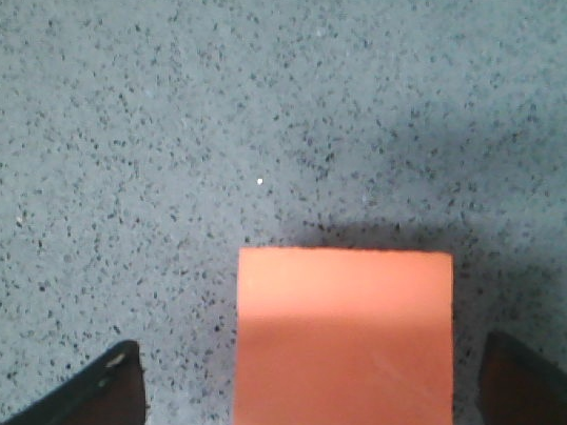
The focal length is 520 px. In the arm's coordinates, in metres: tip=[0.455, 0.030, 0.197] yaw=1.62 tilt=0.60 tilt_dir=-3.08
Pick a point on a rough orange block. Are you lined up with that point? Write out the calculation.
Rough orange block: at (343, 382)
Where the gripper would land if it went straight down: (324, 374)
Error right in the image: about 0.005 m
Error up in the image: about -0.002 m
Image right, in the arm's axes = (cos(yaw), sin(yaw)) = (cos(1.62), sin(1.62)) = (-0.049, 0.999)
Image up, in the arm's axes = (-sin(yaw), cos(yaw)) = (-0.999, -0.049)
Move = error right * image right + error up * image up = 0.005 * (-0.049, 0.999) + (-0.002) * (-0.999, -0.049) = (0.002, 0.005) m
New position = tip + move = (0.455, 0.030) + (0.002, 0.005) = (0.457, 0.035) m
Distance to move = sqrt(0.002^2 + 0.005^2) = 0.005 m
Lined up (within 0.02 m)? 0.005 < 0.02, so yes
